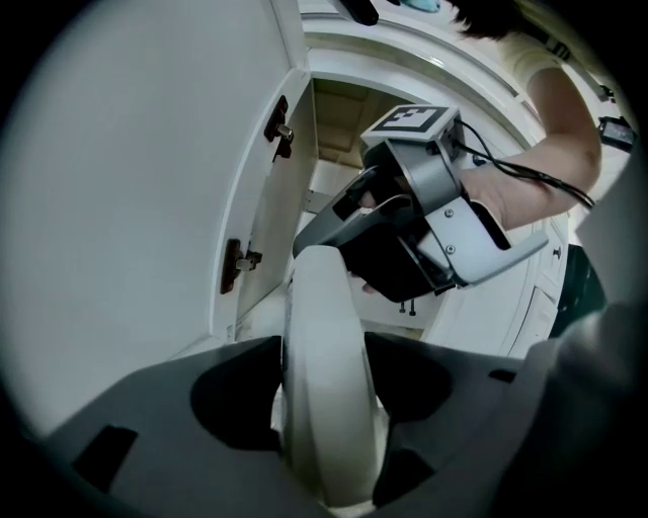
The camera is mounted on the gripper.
* **point (392,306) vs point (356,355) farther:** point (392,306)
* **farther target (point (184,204), point (339,147)):** point (339,147)
* **nearer of point (318,353) and point (221,187):** point (318,353)
* **viewer distance to point (339,280) (cm):** 9.6
